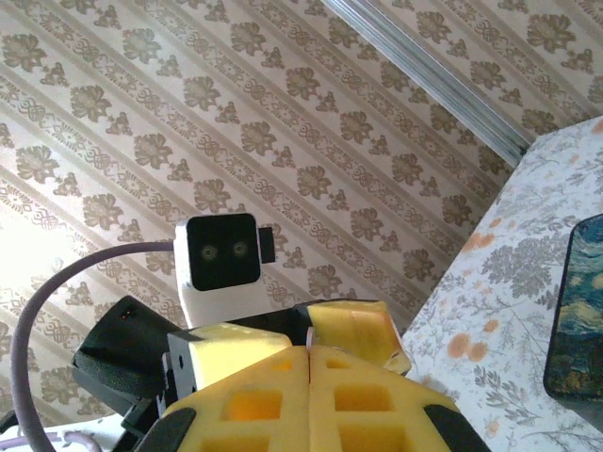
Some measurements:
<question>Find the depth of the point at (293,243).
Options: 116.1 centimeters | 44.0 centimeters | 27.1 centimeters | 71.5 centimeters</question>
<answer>71.5 centimeters</answer>
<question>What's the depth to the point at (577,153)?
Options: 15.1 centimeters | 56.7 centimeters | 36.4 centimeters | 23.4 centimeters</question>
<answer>56.7 centimeters</answer>
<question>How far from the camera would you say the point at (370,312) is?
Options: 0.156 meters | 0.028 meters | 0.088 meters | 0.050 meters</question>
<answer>0.156 meters</answer>
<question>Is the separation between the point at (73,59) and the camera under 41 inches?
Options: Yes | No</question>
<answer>Yes</answer>
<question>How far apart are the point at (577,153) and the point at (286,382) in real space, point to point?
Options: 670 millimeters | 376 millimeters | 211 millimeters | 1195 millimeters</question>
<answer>670 millimeters</answer>
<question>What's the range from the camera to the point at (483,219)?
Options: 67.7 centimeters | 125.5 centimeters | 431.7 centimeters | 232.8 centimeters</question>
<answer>67.7 centimeters</answer>
